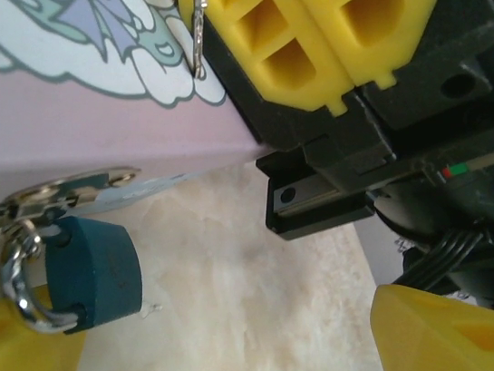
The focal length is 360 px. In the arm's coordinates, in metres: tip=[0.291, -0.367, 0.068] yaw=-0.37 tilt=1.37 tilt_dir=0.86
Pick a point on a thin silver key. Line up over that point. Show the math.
Thin silver key: pixel (199, 26)
Where the gripper would land: (89, 332)
Offset right in the image ≈ -0.051 m, after correcting for the viewing angle (in raw pixels, the point is right of the landing spot)
Offset up in the image ≈ 0.037 m
Image right, in the arm's axes = (cos(yaw), sin(yaw)) = (cos(-0.37), sin(-0.37)) = (0.932, -0.362)
Image up, in the arm's axes = (-sin(yaw), cos(yaw)) = (0.362, 0.932)
Move = offset right × image right + offset up × image up = -0.051 × (0.932, -0.362) + 0.037 × (0.362, 0.932) = (-0.034, 0.053) m
Target = tip + move = (0.291, -0.367) + (-0.034, 0.053) = (0.257, -0.314) m
Length of the move = √((-0.034)² + 0.053²) = 0.063 m
Lined up to begin with (within 0.02 m)? 0.063 ≥ 0.02, so no
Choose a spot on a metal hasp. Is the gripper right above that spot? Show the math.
Metal hasp: pixel (65, 187)
Where the gripper would land: (89, 332)
Offset right in the image ≈ -0.056 m
Offset up in the image ≈ -0.002 m
Image right, in the arm's axes = (cos(yaw), sin(yaw)) = (cos(-0.37), sin(-0.37)) = (0.932, -0.362)
Image up, in the arm's axes = (-sin(yaw), cos(yaw)) = (0.362, 0.932)
Move = offset right × image right + offset up × image up = -0.056 × (0.932, -0.362) + (-0.002) × (0.362, 0.932) = (-0.053, 0.018) m
Target = tip + move = (0.291, -0.367) + (-0.053, 0.018) = (0.238, -0.349) m
Length of the move = √((-0.053)² + 0.018²) = 0.056 m
Lined up (within 0.02 m)? 0.056 ≥ 0.02, so no
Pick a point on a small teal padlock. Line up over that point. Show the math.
Small teal padlock: pixel (95, 271)
Where the gripper would land: (89, 332)
Offset right in the image ≈ -0.033 m
Offset up in the image ≈ -0.002 m
Image right, in the arm's axes = (cos(yaw), sin(yaw)) = (cos(-0.37), sin(-0.37)) = (0.932, -0.362)
Image up, in the arm's axes = (-sin(yaw), cos(yaw)) = (0.362, 0.932)
Move = offset right × image right + offset up × image up = -0.033 × (0.932, -0.362) + (-0.002) × (0.362, 0.932) = (-0.031, 0.010) m
Target = tip + move = (0.291, -0.367) + (-0.031, 0.010) = (0.260, -0.357) m
Length of the move = √((-0.031)² + 0.010²) = 0.033 m
Lined up to begin with (within 0.02 m)? 0.033 ≥ 0.02, so no
